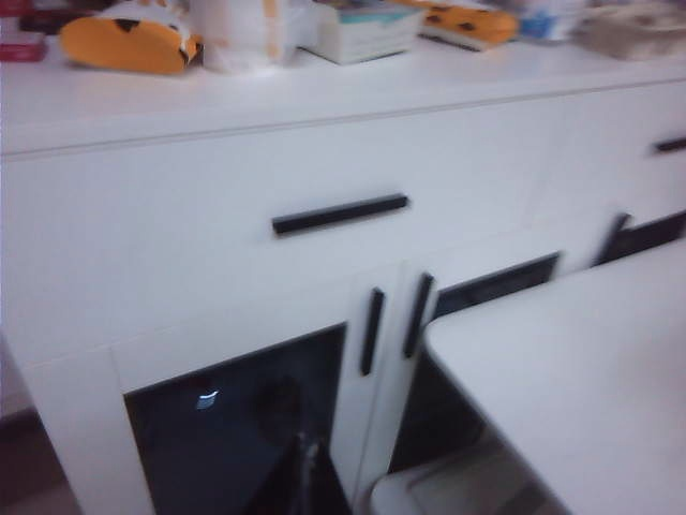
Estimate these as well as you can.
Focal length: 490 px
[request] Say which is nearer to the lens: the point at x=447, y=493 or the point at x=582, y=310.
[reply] The point at x=582, y=310
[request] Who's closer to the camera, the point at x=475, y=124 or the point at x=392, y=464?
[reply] The point at x=475, y=124
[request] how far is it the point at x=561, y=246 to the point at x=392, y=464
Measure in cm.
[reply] 49.9 cm
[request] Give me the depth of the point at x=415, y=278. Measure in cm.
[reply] 59.8 cm
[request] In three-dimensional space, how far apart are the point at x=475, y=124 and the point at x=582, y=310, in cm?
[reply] 37.6 cm
